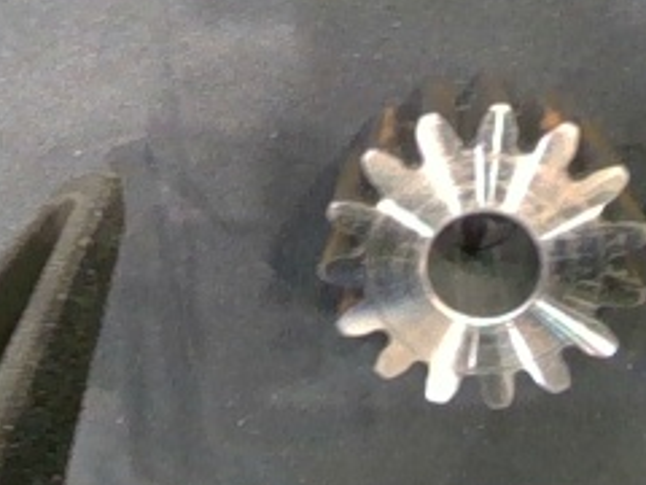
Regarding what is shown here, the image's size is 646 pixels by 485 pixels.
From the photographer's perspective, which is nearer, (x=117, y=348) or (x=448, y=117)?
(x=448, y=117)

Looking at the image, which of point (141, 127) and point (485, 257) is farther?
point (141, 127)

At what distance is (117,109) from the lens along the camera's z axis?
0.135 m

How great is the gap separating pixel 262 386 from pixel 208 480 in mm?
23

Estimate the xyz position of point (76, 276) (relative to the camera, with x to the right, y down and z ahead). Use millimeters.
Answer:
(-29, 4, 102)

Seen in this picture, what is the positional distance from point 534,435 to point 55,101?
0.095 meters

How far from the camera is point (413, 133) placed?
0.396 feet

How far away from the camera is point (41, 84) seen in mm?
135

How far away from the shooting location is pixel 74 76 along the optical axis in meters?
0.134

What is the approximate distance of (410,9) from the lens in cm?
12.4

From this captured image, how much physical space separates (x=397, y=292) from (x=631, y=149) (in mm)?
44

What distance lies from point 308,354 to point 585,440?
4.9 cm

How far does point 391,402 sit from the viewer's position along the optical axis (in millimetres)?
149

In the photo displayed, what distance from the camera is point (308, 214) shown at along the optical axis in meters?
0.138

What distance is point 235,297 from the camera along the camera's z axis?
145mm

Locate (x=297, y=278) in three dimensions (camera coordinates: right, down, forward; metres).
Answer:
(-0.004, 0.006, 0.142)

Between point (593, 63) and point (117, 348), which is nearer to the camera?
point (593, 63)

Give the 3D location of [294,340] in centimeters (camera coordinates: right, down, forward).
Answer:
(-0.5, 1.6, 14.7)

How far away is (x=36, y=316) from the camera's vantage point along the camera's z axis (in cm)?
9.3

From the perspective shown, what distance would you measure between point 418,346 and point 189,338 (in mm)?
51

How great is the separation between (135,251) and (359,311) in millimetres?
48
